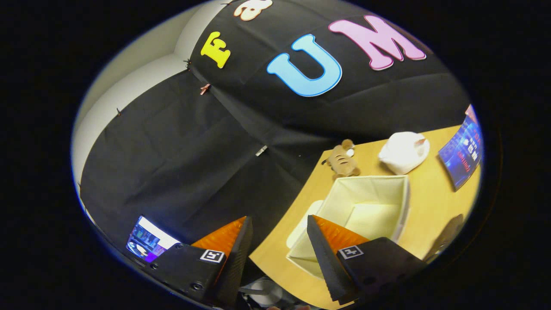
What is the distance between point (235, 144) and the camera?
92.5cm

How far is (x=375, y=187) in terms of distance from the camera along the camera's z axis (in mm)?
304

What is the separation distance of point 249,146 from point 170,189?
2.111 ft

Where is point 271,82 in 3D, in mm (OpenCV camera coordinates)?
(-35, -475, 637)

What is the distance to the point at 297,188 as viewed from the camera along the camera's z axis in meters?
1.02

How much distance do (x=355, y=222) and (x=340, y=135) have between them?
0.53 meters

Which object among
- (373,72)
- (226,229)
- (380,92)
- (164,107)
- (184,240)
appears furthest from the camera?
(164,107)

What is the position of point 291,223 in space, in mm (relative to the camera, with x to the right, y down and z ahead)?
(62, 341, 607)

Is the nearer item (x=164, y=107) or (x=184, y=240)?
(x=184, y=240)

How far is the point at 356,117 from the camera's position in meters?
0.57

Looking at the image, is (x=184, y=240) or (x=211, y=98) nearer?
(x=184, y=240)

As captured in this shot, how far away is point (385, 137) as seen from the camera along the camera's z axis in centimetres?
54.3

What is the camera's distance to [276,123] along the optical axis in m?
0.88

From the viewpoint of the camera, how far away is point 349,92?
489 mm

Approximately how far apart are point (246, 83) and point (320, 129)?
55.0 cm

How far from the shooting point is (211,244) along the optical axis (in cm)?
8.1

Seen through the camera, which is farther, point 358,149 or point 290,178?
point 290,178

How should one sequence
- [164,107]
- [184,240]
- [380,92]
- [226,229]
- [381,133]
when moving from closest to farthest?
1. [226,229]
2. [380,92]
3. [381,133]
4. [184,240]
5. [164,107]

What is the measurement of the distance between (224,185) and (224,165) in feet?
0.48

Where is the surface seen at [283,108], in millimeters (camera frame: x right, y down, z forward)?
(30, -341, 753)

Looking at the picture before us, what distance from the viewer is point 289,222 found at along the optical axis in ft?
2.06

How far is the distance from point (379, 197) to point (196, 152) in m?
0.97

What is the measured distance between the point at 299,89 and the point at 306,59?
18.7 cm
